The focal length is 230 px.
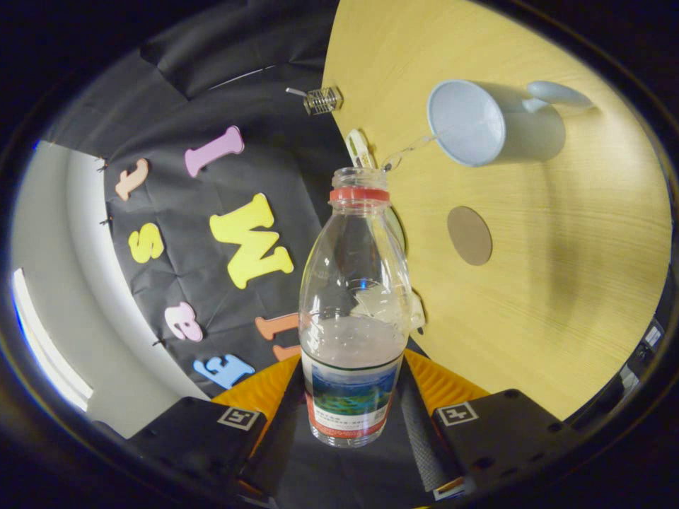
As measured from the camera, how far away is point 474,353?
0.40m

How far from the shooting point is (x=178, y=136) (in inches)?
29.25

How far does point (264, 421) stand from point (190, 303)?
110.6 centimetres

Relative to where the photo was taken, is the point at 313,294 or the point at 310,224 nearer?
the point at 313,294

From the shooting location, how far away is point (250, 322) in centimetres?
90.8

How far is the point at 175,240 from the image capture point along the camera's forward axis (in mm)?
859

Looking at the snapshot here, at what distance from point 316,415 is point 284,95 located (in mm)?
1093

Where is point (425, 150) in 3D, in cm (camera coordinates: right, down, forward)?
(14.4, -20.5, 33.9)

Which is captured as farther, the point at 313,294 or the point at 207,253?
the point at 207,253

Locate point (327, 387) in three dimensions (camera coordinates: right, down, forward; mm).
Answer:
(-6, 76, 98)

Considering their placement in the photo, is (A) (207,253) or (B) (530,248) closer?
(B) (530,248)

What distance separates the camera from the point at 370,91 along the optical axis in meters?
0.39

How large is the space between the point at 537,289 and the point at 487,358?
9.84 inches

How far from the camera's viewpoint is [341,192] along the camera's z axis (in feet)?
0.34

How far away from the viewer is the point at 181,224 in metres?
0.84

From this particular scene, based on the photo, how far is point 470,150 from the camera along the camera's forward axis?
12.4 cm

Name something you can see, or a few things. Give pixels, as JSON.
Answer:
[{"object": "wooden table", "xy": [581, 297]}]

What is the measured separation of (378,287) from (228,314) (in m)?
1.00
